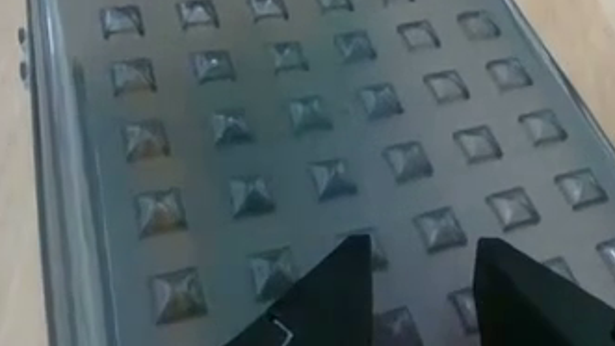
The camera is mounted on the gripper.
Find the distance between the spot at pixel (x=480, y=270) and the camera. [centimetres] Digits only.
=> 9.9
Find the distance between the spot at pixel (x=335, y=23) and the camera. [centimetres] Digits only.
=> 15.1
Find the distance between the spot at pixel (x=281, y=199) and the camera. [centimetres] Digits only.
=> 12.2
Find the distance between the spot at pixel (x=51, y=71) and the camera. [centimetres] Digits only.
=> 13.8
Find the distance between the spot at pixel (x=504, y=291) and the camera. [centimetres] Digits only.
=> 8.6
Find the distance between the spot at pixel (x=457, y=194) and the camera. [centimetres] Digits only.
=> 12.7
